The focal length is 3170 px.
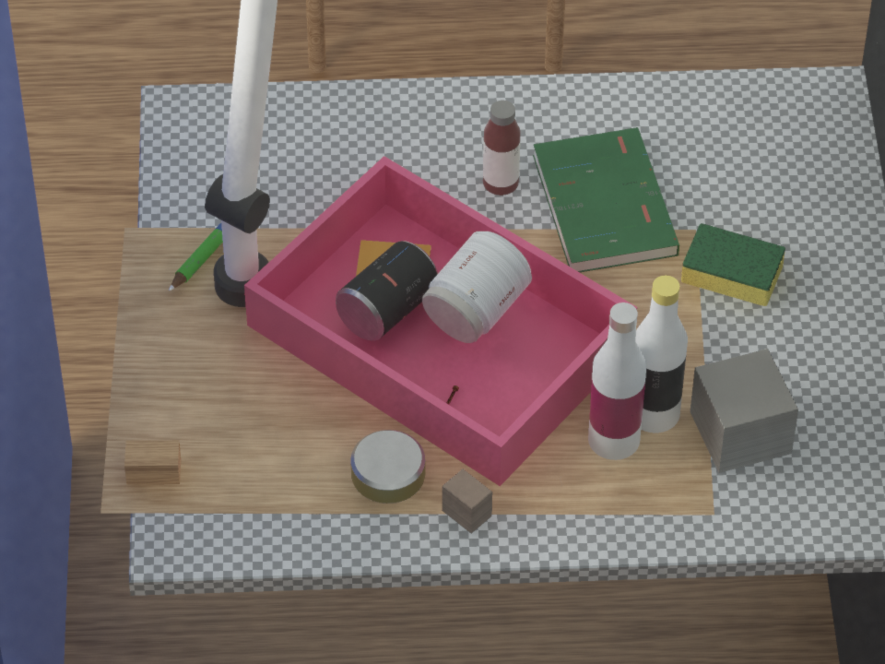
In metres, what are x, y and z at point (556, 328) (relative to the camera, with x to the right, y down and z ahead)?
(0.135, -0.004, 3.766)

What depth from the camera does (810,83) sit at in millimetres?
4022

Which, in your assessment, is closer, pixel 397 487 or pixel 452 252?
pixel 397 487

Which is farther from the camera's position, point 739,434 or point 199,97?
point 199,97

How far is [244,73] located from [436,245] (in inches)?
16.26

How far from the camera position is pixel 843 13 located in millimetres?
5183

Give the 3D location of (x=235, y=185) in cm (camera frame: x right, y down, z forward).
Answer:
(-23.8, -16.8, 364.7)

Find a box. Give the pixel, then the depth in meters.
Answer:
(743,410), 3.587 meters

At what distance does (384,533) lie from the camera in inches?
141.07

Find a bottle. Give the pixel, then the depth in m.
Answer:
(663, 357), 3.564 m

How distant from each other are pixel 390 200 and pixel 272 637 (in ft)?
2.68

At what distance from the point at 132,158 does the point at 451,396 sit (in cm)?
141.9

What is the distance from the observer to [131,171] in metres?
4.96

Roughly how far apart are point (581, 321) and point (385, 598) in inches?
32.56

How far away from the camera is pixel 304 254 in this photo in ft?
12.39

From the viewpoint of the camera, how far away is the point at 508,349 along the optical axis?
3745mm

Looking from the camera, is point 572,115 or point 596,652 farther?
point 596,652

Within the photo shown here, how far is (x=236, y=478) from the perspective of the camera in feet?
11.91

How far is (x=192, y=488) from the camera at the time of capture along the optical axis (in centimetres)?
362.1
